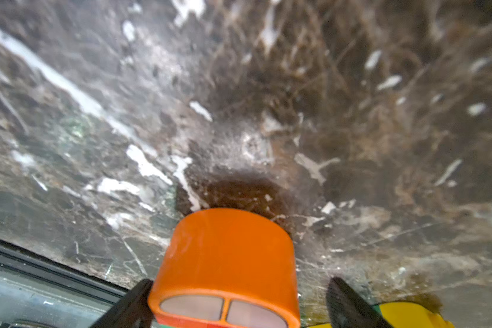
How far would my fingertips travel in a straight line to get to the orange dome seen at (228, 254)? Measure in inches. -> Around 1.3 inches
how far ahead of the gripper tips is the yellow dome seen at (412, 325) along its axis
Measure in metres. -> Around 0.008 metres
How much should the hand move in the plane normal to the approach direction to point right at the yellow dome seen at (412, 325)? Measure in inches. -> Right by 4.0 inches, then down by 1.6 inches
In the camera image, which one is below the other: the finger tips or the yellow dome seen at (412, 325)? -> The yellow dome seen at (412, 325)
